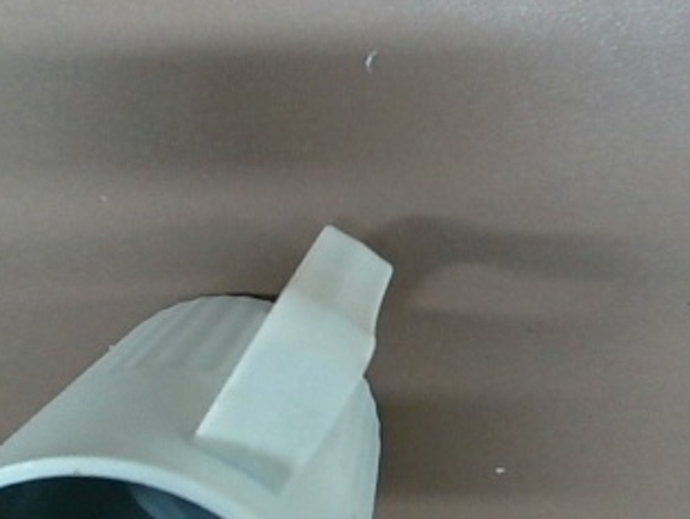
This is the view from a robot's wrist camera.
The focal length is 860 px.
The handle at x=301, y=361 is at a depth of 6.4 inches.
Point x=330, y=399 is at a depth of 6.3 inches.
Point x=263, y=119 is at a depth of 8.4 inches.
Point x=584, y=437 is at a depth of 8.8 inches.
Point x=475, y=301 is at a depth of 8.6 inches.
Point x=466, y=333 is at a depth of 8.7 inches.
